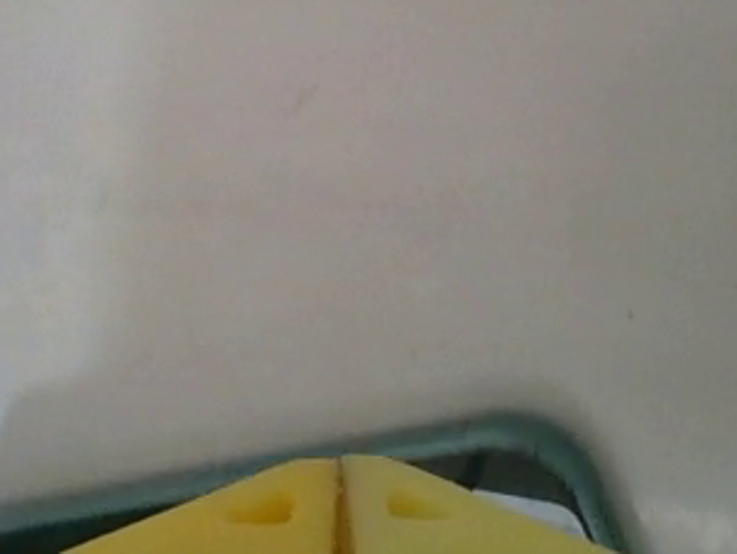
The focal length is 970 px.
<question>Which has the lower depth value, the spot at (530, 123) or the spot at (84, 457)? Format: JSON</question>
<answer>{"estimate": "spot at (530, 123)"}</answer>
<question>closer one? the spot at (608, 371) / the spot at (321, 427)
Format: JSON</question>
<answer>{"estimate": "spot at (608, 371)"}</answer>
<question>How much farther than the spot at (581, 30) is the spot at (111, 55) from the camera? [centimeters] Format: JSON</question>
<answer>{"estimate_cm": 3.3}</answer>
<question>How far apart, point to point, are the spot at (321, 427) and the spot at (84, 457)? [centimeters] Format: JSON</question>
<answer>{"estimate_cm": 5.6}</answer>
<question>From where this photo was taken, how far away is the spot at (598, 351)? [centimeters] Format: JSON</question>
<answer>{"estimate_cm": 13.5}</answer>
